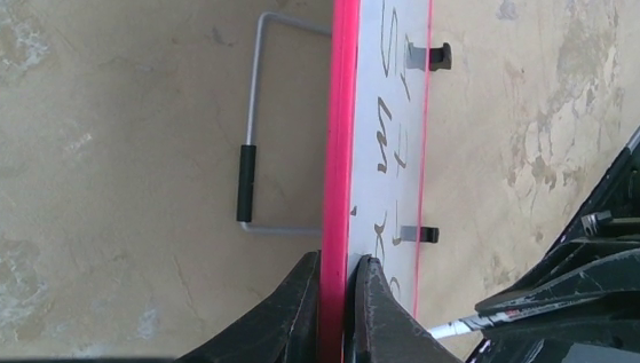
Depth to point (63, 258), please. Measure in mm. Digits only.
298

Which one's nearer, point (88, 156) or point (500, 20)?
point (88, 156)

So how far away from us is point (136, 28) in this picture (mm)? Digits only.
313

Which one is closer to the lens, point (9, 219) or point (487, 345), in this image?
point (9, 219)

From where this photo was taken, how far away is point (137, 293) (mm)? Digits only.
319

